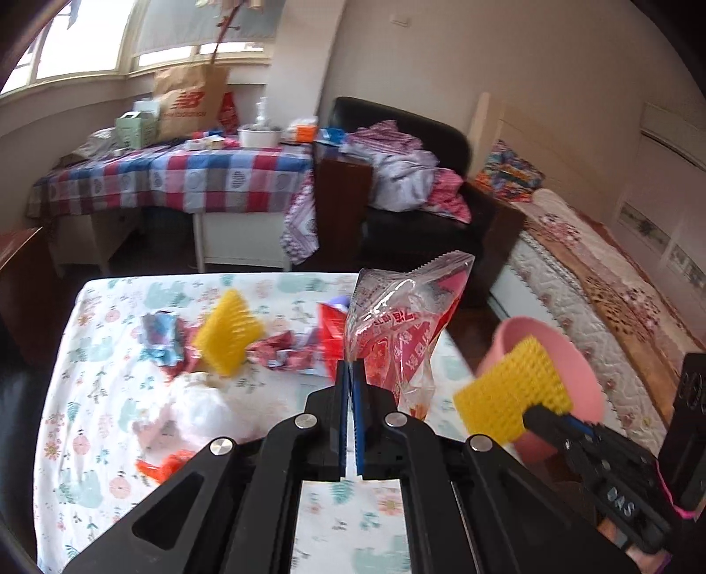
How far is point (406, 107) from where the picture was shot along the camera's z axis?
1.228 m

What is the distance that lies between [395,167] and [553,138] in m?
1.389

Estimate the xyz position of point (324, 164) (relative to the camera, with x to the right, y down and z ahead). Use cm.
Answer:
(-8.1, -41.2, 75.2)

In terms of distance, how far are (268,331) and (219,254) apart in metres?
0.813

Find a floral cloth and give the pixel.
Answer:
(110, 441)

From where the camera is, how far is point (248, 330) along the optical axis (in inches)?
10.22

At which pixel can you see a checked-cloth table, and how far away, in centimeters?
(177, 176), 68.0 centimeters

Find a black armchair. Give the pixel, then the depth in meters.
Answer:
(418,216), 1.022 meters

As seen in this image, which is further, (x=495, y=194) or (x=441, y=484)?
(x=495, y=194)

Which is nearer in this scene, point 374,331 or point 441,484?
point 441,484

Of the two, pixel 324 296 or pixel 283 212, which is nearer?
pixel 324 296

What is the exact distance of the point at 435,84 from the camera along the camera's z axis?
114.3 centimetres

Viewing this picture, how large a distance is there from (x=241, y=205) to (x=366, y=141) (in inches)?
26.48

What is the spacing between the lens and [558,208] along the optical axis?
1.091 m

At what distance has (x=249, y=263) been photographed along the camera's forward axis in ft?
3.257

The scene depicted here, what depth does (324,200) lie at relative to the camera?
0.819 m

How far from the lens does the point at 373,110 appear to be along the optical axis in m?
1.111

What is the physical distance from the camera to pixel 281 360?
235 millimetres

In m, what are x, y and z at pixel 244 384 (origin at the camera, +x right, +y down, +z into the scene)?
(-0.103, 0.081, 0.239)

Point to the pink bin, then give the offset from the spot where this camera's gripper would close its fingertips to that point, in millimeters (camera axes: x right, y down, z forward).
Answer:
(568, 375), offset (372, 96, 209)

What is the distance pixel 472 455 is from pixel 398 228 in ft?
3.077

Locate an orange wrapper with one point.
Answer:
[161,468]

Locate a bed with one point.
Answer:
(595, 273)
